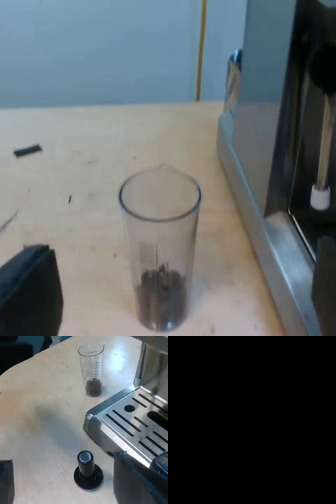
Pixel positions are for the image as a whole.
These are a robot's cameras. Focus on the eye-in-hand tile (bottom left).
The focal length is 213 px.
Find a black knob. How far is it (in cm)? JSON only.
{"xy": [87, 471], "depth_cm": 34.0}
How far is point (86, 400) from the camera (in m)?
0.513
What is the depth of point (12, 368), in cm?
66.2
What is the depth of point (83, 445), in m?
0.427
